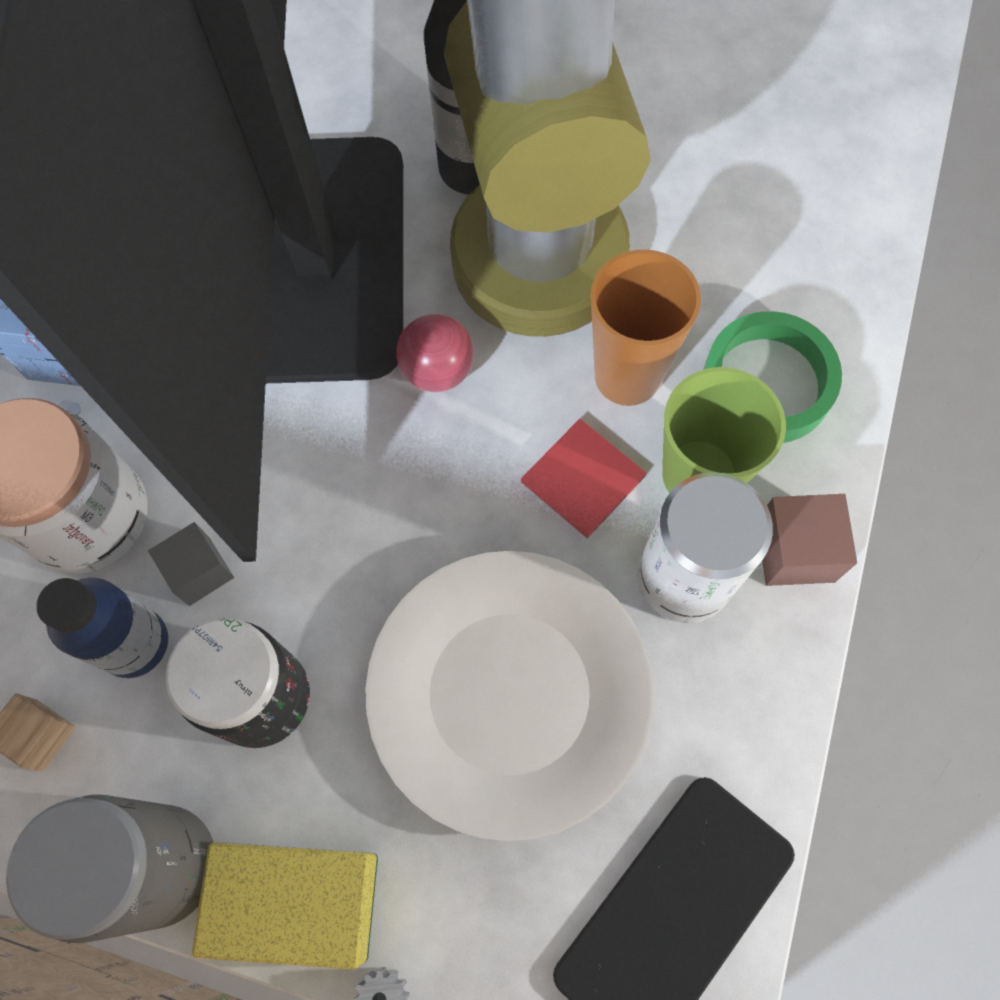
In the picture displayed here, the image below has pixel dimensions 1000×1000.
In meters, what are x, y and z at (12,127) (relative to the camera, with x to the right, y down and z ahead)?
(-0.157, -0.120, 0.320)

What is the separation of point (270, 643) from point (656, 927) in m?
0.29

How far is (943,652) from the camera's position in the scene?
62.02 inches

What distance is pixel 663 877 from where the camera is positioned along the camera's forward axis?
0.62 meters

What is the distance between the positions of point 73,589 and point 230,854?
184 millimetres

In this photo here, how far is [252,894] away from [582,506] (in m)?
0.33

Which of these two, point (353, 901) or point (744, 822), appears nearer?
point (353, 901)

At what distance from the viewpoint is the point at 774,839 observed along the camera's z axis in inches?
24.67

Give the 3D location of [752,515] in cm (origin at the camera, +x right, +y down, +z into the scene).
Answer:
(14.8, 0.9, 58.0)

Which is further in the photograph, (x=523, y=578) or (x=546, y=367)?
(x=546, y=367)

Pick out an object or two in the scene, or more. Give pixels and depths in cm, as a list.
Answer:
- sponge [286,906]: 58.8 cm
- jar [65,489]: 60.6 cm

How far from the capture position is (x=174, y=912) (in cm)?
58.2

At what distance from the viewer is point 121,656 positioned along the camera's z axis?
0.63 m

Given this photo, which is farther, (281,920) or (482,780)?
(482,780)

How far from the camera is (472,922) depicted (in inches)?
24.44

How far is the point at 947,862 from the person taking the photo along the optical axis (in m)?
1.47

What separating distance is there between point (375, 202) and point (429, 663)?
0.37 meters

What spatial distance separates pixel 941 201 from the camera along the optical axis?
1863 mm
